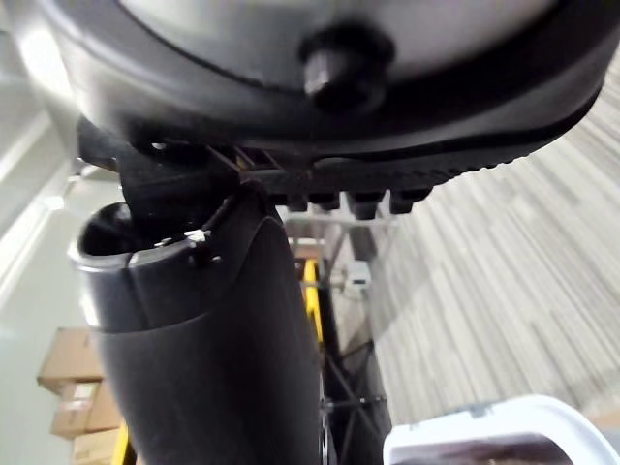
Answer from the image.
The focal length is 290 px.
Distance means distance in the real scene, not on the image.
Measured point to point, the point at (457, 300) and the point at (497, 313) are 16.0 centimetres apart.
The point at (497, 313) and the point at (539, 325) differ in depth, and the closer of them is the point at (539, 325).
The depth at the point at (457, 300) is 105.5 centimetres.
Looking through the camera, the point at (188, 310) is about 5.6 centimetres away.
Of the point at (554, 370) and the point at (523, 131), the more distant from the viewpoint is the point at (554, 370).
